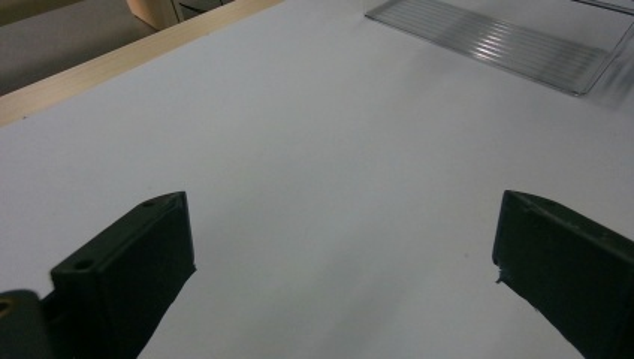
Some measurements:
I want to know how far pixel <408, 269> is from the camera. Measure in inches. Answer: approximately 7.8 inches
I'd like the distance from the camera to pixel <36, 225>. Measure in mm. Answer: approximately 217 millimeters
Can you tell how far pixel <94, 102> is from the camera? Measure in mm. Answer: approximately 301 millimeters
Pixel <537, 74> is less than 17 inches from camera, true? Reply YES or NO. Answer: YES
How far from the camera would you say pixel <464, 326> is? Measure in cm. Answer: approximately 17.7 centimeters
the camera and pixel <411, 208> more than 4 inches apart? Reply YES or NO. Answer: YES
